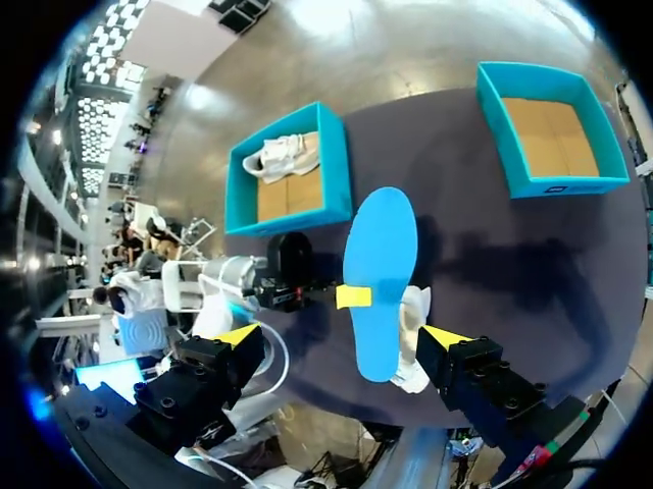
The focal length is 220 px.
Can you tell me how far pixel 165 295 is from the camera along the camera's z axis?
1299 millimetres

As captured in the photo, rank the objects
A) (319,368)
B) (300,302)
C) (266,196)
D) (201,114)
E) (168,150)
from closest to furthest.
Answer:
1. (300,302)
2. (319,368)
3. (266,196)
4. (201,114)
5. (168,150)

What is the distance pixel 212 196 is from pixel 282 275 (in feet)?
8.49

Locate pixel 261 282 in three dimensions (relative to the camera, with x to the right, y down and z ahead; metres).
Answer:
(-0.119, 0.048, 0.304)

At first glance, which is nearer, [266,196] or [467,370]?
[467,370]

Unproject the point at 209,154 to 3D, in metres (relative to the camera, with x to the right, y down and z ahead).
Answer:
(-1.826, -1.340, 2.363)

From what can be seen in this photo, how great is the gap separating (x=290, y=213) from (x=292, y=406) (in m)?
1.99

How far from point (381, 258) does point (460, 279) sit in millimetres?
306

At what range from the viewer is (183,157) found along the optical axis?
2.87 metres

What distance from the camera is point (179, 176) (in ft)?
9.47

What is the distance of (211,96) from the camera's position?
8.410ft

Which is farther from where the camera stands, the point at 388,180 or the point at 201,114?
the point at 201,114

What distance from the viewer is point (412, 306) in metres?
0.39

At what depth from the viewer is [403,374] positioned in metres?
0.36

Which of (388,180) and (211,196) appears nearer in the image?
(388,180)

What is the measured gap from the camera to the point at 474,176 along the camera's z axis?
0.41 m

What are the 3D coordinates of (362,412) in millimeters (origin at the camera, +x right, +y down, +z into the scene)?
(69, 518, 543)

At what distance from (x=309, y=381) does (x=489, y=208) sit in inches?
29.25

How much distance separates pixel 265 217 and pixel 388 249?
0.56 m

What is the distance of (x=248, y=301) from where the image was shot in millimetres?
319

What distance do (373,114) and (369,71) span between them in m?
1.40

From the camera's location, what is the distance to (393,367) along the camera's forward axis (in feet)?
0.84

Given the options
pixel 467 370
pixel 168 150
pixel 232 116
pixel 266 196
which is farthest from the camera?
pixel 168 150
